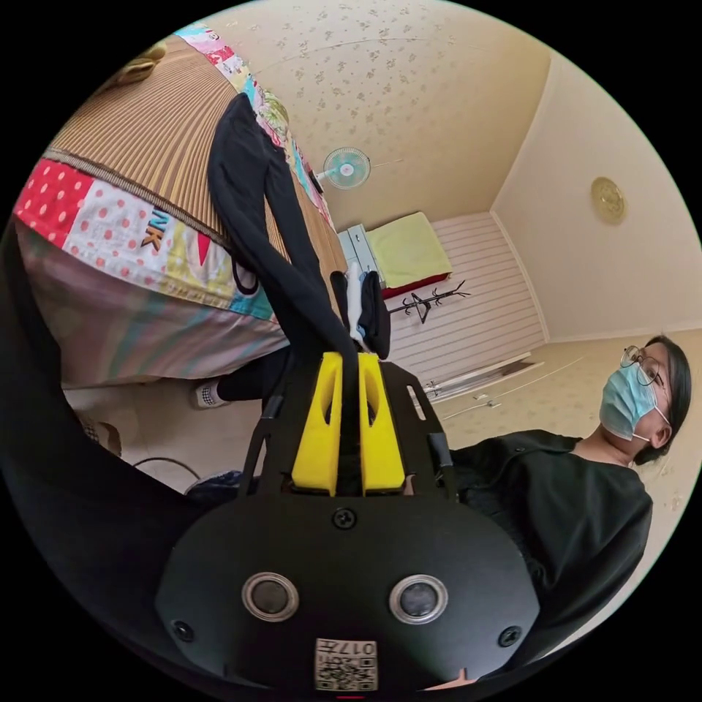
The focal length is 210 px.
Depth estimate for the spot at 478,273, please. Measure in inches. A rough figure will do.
approximately 100 inches
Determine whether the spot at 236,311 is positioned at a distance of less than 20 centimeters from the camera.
no
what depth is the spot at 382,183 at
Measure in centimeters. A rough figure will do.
approximately 175 centimeters
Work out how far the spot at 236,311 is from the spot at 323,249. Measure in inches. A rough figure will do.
approximately 30 inches
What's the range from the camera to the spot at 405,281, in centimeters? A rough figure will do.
approximately 242 centimeters
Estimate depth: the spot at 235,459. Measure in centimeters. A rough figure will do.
approximately 76 centimeters
